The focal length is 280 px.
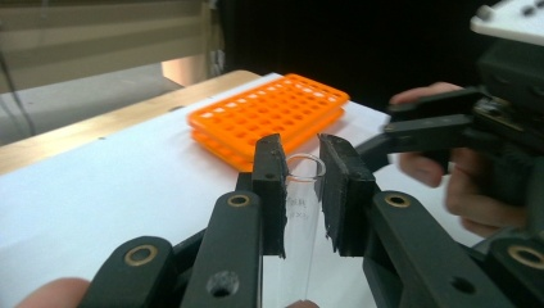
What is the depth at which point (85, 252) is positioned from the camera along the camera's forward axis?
24.8 centimetres

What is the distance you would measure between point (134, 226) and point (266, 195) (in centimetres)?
24.4

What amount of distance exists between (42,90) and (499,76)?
2.485 m

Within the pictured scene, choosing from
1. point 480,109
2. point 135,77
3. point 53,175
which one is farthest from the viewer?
point 135,77

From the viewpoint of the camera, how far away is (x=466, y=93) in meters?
0.182

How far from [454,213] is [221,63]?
6.216ft

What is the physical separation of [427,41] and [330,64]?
40.4 cm

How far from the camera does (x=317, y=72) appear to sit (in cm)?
127.8

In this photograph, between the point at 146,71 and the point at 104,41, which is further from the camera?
the point at 146,71

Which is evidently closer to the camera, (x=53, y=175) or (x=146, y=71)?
(x=53, y=175)

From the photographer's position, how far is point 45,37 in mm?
1194

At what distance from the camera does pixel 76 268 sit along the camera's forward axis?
23.5 centimetres

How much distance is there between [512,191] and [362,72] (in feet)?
3.316

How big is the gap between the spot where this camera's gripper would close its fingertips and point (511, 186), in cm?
15.9

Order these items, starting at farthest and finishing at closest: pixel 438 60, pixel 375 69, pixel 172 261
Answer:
pixel 375 69
pixel 438 60
pixel 172 261

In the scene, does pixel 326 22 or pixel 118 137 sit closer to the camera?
pixel 118 137

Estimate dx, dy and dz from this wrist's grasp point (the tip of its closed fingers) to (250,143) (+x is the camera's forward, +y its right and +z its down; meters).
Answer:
(0.222, -0.035, -0.015)

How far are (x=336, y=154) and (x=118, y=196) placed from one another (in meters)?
0.288

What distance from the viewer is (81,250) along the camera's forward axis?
24.9 cm

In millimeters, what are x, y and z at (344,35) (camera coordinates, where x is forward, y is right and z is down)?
(1110, 291, -475)

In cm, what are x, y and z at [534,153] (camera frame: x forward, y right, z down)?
(14.3, 13.6, 0.0)

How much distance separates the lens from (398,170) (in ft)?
1.264

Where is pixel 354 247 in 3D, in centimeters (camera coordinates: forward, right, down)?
(8.4, 2.5, 2.8)

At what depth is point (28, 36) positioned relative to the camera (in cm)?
115.1

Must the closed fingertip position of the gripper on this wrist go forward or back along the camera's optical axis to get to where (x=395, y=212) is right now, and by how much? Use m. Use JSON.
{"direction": "back", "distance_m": 0.044}

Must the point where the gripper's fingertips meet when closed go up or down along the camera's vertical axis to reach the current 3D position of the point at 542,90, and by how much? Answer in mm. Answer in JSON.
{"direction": "up", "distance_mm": 31}

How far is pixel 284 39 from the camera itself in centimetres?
134.4
